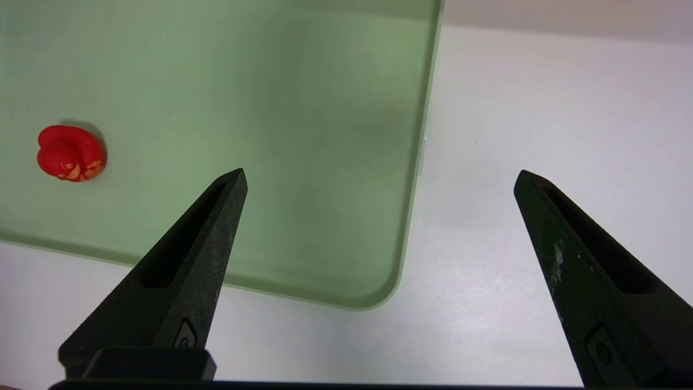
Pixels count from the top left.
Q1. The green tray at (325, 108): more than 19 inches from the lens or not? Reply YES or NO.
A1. NO

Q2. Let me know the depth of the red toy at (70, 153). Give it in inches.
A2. 10.7 inches

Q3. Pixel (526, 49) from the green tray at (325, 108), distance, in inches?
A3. 6.2 inches

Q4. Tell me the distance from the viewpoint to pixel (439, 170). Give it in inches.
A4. 10.7 inches

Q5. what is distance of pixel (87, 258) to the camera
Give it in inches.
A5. 12.1 inches

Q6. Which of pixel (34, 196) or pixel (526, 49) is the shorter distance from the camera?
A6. Pixel (526, 49)

